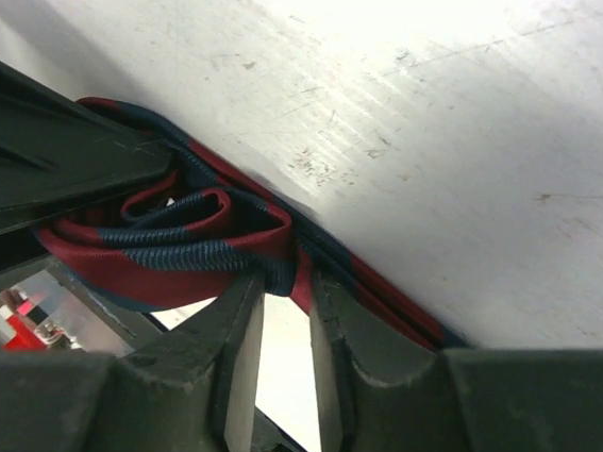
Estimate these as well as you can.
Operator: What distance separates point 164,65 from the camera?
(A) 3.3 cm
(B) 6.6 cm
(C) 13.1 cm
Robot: (C) 13.1 cm
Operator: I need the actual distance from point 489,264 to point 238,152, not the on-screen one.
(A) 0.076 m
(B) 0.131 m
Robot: (A) 0.076 m
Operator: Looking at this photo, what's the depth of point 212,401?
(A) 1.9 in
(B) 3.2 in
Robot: (B) 3.2 in
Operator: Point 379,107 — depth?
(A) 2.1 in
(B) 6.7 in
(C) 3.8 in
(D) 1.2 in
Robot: (C) 3.8 in
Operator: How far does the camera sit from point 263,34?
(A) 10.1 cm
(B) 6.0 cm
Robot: (A) 10.1 cm
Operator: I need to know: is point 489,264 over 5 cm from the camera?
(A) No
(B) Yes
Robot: (B) Yes
